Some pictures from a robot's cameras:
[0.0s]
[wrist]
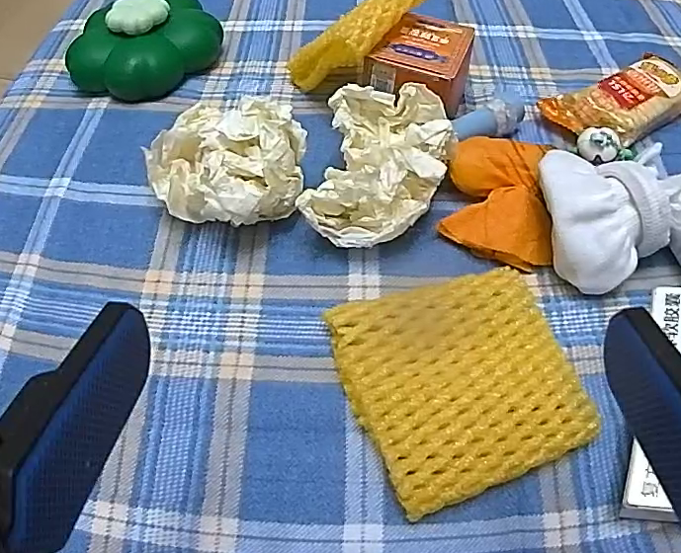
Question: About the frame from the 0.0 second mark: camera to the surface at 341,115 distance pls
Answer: 25.3 centimeters

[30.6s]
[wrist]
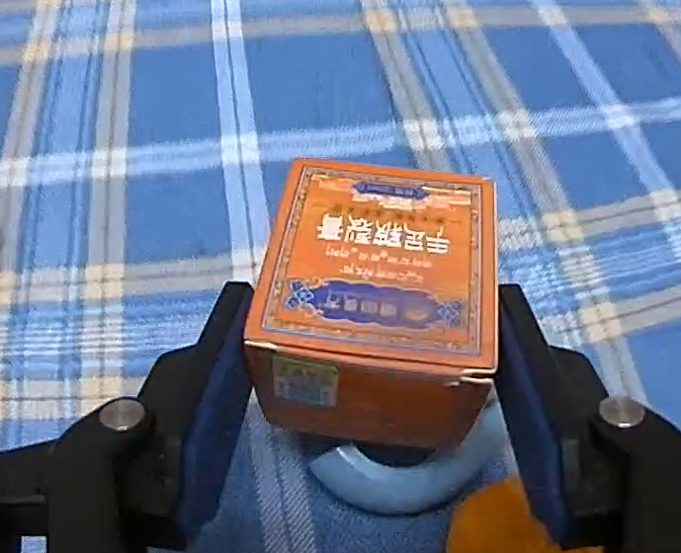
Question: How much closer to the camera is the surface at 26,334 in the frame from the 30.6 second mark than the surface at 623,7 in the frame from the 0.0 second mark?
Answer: 21.3 centimeters

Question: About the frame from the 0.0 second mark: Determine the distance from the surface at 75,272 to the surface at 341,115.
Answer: 13.7 centimeters

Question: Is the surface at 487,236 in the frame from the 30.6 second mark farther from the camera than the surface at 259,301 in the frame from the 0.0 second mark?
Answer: no

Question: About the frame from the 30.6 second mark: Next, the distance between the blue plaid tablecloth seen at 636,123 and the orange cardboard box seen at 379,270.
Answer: 17.2 centimeters

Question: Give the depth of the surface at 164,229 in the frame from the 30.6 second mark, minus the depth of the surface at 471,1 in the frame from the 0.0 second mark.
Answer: -19.3 centimeters

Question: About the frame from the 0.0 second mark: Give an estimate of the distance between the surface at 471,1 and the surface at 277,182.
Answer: 23.7 centimeters

